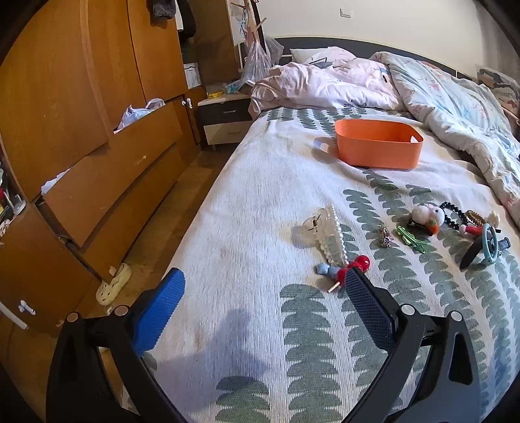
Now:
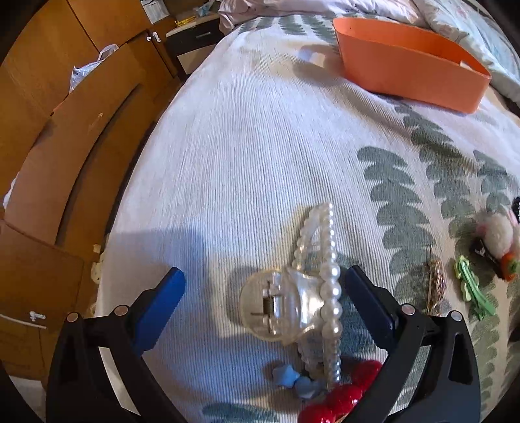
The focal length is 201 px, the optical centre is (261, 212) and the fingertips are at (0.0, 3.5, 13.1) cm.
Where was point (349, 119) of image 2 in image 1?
[339, 178]
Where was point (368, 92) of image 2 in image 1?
[350, 166]
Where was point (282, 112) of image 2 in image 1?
[308, 173]
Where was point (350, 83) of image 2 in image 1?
[341, 161]
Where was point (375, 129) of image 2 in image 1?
[352, 182]
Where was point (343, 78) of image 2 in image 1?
[337, 159]
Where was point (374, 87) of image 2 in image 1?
[354, 163]
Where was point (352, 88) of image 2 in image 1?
[342, 164]
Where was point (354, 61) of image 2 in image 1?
[344, 150]
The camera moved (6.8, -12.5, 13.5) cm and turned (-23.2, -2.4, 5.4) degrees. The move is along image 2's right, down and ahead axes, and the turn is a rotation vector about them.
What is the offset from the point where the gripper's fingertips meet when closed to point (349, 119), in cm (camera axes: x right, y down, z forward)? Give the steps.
In image 1: (339, 178)
Lens distortion: too large to triangulate
Estimated depth ≈ 15.1 cm
Right of the camera ≈ 7.7 cm
Down from the camera ≈ -8.1 cm
From the fingertips = (right, down, depth) - fingertips = (7.7, -8.1, 15.1) - (0.0, 3.5, 13.1) = (7.7, -11.6, 2.0) cm
If I closed now, would that point be between the fingertips? no
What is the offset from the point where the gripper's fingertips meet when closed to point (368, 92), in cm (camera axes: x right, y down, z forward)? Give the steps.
In image 1: (350, 166)
Lens distortion: too large to triangulate
Estimated depth ≈ 15.1 cm
Right of the camera ≈ 10.5 cm
Down from the camera ≈ -11.7 cm
From the fingertips = (right, down, depth) - fingertips = (10.5, -11.7, 15.1) - (0.0, 3.5, 13.1) = (10.5, -15.2, 2.0) cm
If I closed now, would that point be between the fingertips? no
